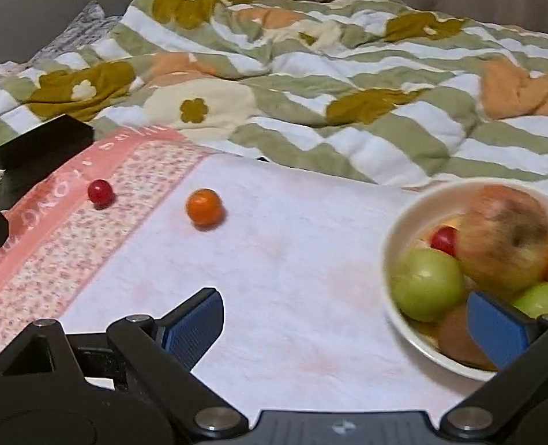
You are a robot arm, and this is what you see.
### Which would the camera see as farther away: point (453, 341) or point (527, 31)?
Point (527, 31) is further.

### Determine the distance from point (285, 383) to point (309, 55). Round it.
I get 0.86m.

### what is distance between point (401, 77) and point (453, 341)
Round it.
Approximately 0.78m.

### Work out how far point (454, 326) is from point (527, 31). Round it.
Estimated: 1.18m.

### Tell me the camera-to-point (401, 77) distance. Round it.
Depth: 0.90m.

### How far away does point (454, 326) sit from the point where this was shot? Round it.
0.26m from the camera.

